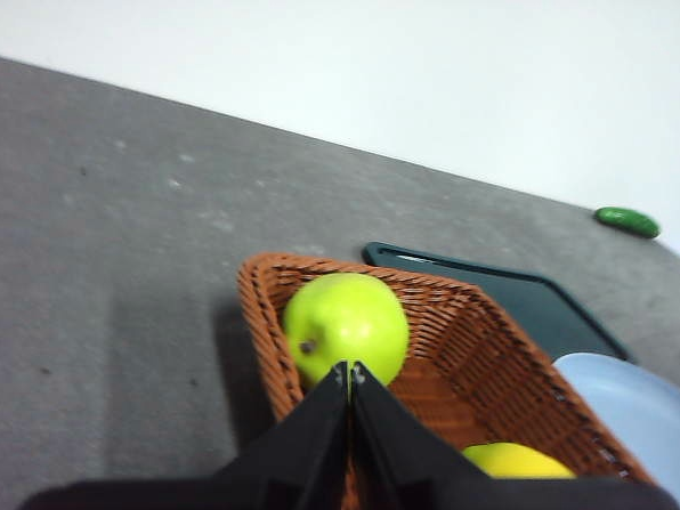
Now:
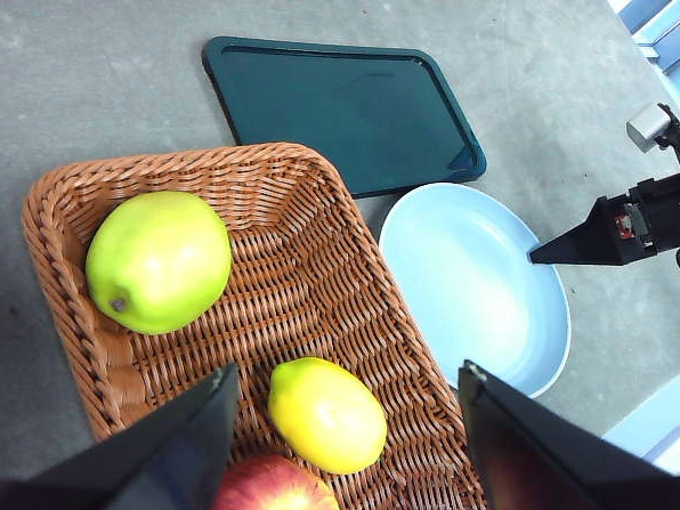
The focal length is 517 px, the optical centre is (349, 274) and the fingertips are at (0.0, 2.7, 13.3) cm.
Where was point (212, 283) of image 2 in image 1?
[397, 346]
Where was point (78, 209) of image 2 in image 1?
[274, 289]
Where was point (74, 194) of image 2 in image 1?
[276, 274]
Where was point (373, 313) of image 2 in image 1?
[560, 429]
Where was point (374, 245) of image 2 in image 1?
[551, 363]
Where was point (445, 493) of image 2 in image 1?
out of view
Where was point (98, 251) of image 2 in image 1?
[298, 298]
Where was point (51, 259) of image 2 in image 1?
[260, 296]
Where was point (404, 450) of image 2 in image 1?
out of view
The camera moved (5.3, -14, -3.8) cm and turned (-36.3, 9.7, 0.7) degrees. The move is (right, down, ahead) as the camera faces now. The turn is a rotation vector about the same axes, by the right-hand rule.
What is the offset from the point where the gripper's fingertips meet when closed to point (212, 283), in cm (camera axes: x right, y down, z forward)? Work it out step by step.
Same point in image 1: (397, 346)
Lens distortion: small
With the camera's turn undone = (397, 346) rotated by (36.3, -9.7, -0.7) degrees = (305, -6)
Parallax in y = -6 - 283 = -289 px
Pixels from centre = -6 - 274 = -280 px
Depth = (focal length * move down - pixels from centre * move ahead) / parallax = (517 * (-14) - (-280) * (-3.8)) / (-289) = (-7238 - 1064) / (-289) = -8302 / (-289) = 28.7 cm
Right of the camera = (x - centre x) * depth / focal length = (212 - 349) * 28.7 / 517 = -7.6 cm
Down from the camera = (y - centre y) * depth / focal length = (283 - 274) * 28.7 / 517 = 0.5 cm
From the fingertips = (right, down, depth) - fingertips = (-7.6, 0.5, 28.7) - (0.0, 2.7, 13.3) = (-7.6, -2.2, 15.4) cm
Between the fingers? no
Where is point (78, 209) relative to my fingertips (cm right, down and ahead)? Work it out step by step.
Same point in image 1: (274, 289)
Lens distortion: small
With the camera's turn undone = (274, 289) rotated by (36.3, -9.7, -0.7) degrees = (148, -91)
Parallax in y = -91 - 209 = -300 px
Pixels from centre = -91 - 274 = -365 px
Depth = (focal length * move down - pixels from centre * move ahead) / parallax = (517 * (-14) - (-365) * (-3.8)) / (-300) = (-7238 - 1387) / (-300) = -8625 / (-300) = 28.8 cm
Right of the camera = (x - centre x) * depth / focal length = (78 - 349) * 28.8 / 517 = -15.1 cm
Down from the camera = (y - centre y) * depth / focal length = (209 - 274) * 28.8 / 517 = -3.6 cm
From the fingertips = (right, down, depth) - fingertips = (-15.1, -3.6, 28.8) - (0.0, 2.7, 13.3) = (-15.1, -6.3, 15.5) cm
Between the fingers? no
